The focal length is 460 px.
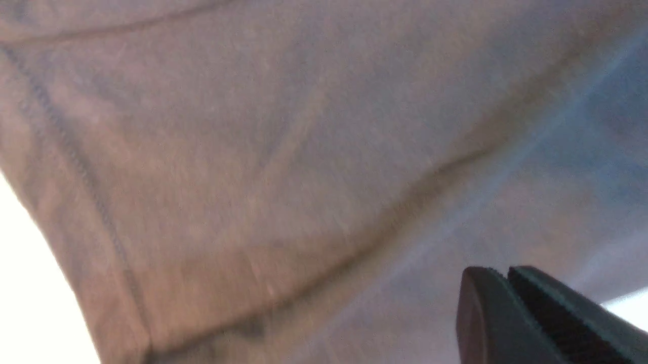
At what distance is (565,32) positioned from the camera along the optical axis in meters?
0.203

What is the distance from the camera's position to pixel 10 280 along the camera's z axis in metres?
0.173

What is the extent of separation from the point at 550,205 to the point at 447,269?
0.060 meters

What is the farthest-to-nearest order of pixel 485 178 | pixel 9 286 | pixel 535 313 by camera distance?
pixel 485 178 > pixel 9 286 > pixel 535 313

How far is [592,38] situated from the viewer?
0.680 ft

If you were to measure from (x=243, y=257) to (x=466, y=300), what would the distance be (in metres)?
0.106

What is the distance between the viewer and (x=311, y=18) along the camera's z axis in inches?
6.70

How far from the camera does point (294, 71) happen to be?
0.576 feet

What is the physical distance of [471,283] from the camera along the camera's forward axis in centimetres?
10.9

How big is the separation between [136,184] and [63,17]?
61 millimetres

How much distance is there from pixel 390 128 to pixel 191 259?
0.326 ft

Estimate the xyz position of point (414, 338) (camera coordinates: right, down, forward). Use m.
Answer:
(0.044, 0.074, 0.226)

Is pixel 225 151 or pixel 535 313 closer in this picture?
pixel 535 313

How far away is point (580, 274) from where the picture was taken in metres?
0.243

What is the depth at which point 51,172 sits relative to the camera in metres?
0.165

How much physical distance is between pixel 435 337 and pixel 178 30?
0.182m

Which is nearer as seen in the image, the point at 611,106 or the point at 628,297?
the point at 611,106

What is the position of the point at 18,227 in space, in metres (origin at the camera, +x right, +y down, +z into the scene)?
(-0.112, 0.015, 0.168)

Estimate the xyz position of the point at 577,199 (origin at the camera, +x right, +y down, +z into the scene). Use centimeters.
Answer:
(12.5, 0.6, 22.8)

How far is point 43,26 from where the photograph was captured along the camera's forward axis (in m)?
0.152

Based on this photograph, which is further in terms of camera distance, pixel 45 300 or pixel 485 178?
pixel 485 178

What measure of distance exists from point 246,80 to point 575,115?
0.153m

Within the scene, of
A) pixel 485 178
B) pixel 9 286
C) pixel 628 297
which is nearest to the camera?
pixel 9 286
